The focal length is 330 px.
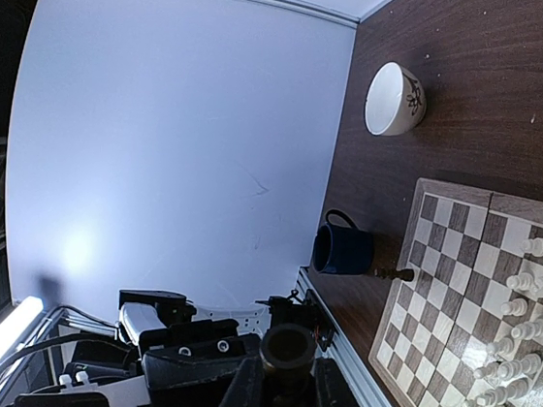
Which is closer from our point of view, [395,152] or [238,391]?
[238,391]

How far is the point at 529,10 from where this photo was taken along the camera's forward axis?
9.53 inches

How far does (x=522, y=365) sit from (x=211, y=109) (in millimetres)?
815

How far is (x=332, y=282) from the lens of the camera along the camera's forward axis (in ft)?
2.35

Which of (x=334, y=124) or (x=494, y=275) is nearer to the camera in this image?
(x=494, y=275)

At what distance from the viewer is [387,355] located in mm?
409

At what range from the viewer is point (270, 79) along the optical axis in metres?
0.82

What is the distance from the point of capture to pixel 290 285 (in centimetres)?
95.0

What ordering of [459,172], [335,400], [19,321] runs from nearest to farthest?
[335,400], [459,172], [19,321]

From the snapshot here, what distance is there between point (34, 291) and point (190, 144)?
2.295 feet

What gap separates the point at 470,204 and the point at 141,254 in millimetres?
817

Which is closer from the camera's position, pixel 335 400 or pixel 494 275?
pixel 335 400

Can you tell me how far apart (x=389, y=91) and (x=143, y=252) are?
737mm

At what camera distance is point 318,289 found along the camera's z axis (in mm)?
789

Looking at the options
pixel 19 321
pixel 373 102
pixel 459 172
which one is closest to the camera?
pixel 459 172

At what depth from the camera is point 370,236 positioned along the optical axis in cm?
56.8

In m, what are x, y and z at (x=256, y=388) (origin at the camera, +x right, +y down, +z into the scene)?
(-0.004, 0.048, 0.077)

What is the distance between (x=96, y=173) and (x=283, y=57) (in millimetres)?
594

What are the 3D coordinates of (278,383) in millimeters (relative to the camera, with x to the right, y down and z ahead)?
(2, 45, 74)

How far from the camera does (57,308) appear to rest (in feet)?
2.74

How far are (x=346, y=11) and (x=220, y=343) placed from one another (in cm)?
87.1

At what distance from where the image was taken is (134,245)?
0.86 meters

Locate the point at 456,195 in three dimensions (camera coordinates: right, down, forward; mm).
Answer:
(210, -9, 334)
